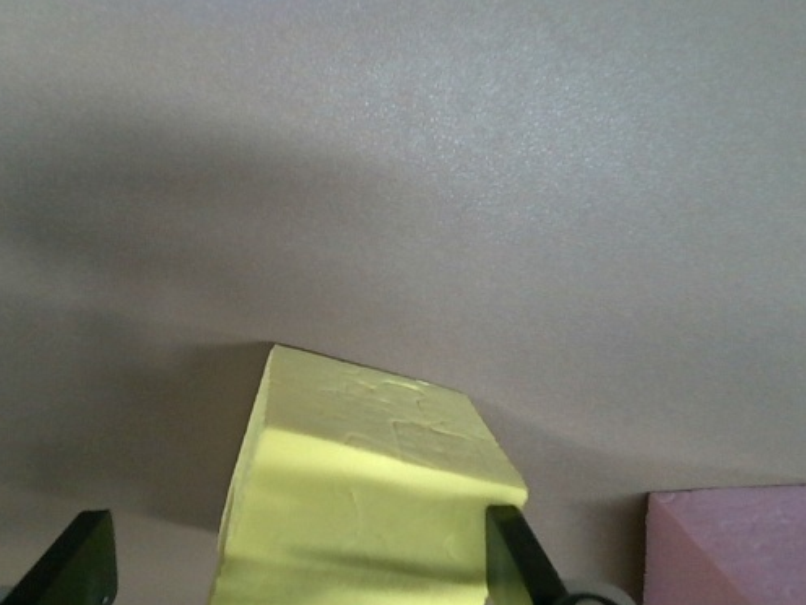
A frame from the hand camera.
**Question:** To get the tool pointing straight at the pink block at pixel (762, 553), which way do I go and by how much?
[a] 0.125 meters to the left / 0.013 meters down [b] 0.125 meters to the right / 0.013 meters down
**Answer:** b

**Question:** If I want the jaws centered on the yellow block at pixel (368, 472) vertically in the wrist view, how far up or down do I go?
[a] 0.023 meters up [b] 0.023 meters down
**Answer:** a

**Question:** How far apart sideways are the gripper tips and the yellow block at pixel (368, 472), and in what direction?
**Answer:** 0.016 meters to the right.

